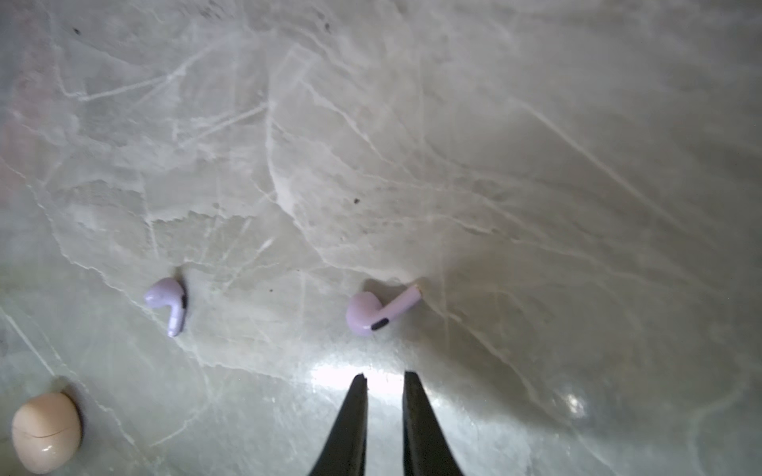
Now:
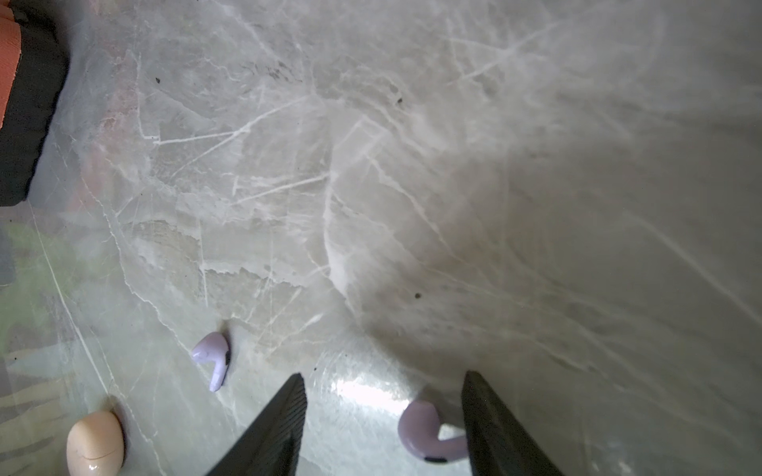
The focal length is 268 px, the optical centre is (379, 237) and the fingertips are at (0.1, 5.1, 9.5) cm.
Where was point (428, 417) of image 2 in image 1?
[371, 302]
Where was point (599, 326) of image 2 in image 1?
[497, 195]
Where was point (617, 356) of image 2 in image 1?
[511, 216]
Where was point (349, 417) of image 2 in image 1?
[306, 326]
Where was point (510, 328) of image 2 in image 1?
[432, 212]
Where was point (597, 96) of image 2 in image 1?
[484, 4]
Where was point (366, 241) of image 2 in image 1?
[308, 161]
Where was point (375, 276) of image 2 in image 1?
[318, 191]
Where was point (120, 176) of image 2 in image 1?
[44, 142]
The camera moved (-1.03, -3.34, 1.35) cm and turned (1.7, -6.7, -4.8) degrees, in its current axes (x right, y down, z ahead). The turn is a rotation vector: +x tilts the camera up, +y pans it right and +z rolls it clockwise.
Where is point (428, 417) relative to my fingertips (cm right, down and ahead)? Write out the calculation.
Same point in image 1: (371, 302)
Lens distortion: small
Corrected for the turn = (371, 302) rotated by (-1.7, 6.7, 4.8) degrees = (397, 311)
Parallax in y = 311 - 417 = -106 px
Pixels from centre = 311 - 237 = 74 px
Depth = (focal length * move down - pixels from centre * move ahead) / parallax = (268 * (-3.34) - 74 * 1.35) / (-106) = (-895.12 - 99.9) / (-106) = -995.02 / (-106) = 9.4 cm
Right of the camera: about 1.7 cm
Down from the camera: about 5.9 cm
From the fingertips = (right, down, depth) - fingertips = (1.7, 5.9, 9.4) - (0.1, 5.1, 9.5) = (1.6, 0.8, -0.1) cm
Is that point where the fingertips would close? yes
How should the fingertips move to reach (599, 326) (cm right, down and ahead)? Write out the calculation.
Same point in image 1: (497, 195)
Lens distortion: small, but non-square pixels can throw off triangulation
Estimated depth: about 8.2 cm
Right of the camera = (x - centre x) * depth / focal length = (599 - 379) * 8.2 / 268 = 6.7 cm
Down from the camera = (y - centre y) * depth / focal length = (326 - 237) * 8.2 / 268 = 2.7 cm
From the fingertips = (right, down, depth) - fingertips = (6.7, 2.7, 8.2) - (0.1, 5.1, 9.5) = (6.6, -2.4, -1.3) cm
Is that point where the fingertips would close? no
